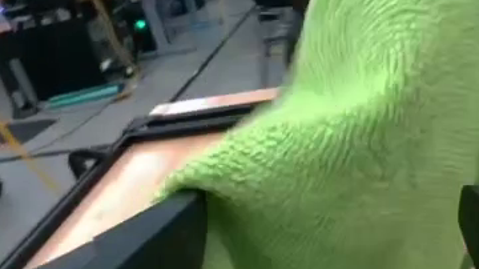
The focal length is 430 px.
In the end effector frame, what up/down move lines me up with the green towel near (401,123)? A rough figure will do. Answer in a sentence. It's 2 centimeters up.
